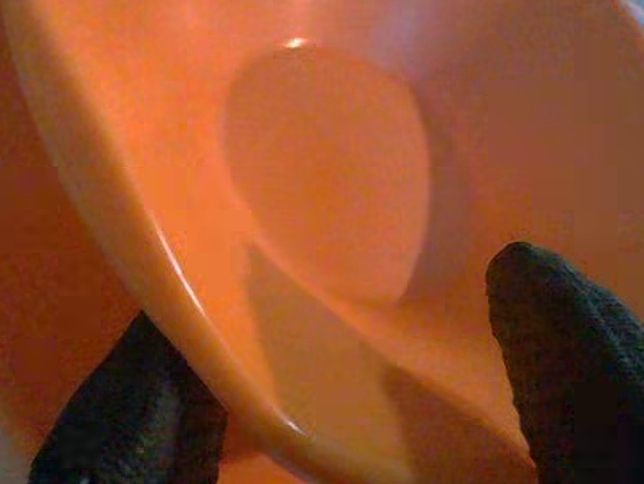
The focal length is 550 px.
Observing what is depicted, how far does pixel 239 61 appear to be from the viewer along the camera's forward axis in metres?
0.15

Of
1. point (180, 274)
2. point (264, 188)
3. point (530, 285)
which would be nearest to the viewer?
point (180, 274)

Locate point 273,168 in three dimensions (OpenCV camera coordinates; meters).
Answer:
(-0.012, -0.018, 0.140)

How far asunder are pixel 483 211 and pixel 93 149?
137mm

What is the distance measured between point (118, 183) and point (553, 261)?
0.214 ft

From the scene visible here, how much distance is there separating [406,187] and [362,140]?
0.064 ft

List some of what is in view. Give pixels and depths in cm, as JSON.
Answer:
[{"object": "bowl", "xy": [331, 164], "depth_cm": 15.2}]

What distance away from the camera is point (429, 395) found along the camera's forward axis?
89mm

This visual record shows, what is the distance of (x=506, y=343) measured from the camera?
0.298 ft

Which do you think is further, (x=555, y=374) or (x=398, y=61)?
(x=398, y=61)

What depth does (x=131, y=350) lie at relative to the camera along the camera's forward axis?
66mm

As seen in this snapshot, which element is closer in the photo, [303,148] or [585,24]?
[303,148]

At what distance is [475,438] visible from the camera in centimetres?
8.3

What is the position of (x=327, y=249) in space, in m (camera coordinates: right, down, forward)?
(0.001, 0.002, 0.138)

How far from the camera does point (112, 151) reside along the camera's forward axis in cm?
6.3

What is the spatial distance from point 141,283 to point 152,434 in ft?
0.06

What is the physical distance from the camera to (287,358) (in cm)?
7.4

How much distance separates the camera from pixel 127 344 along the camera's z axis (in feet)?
0.22
